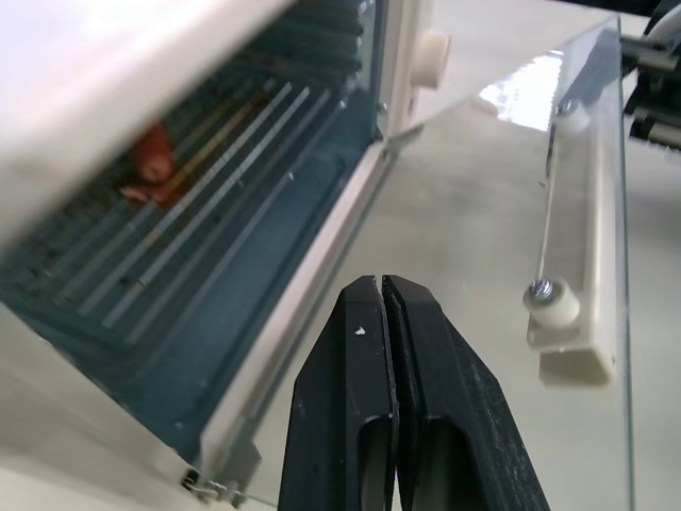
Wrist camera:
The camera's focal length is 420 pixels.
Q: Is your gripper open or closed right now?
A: My gripper is closed, with its two black fingers together.
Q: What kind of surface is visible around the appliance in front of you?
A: A plain, pale surface
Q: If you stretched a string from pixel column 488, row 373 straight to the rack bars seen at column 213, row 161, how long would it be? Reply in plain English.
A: Roughly 0.214 meters in a straight line.
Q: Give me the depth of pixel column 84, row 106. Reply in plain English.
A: Its depth is about 0.074 meters.
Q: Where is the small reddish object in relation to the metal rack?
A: The small reddish object is on the metal rack.
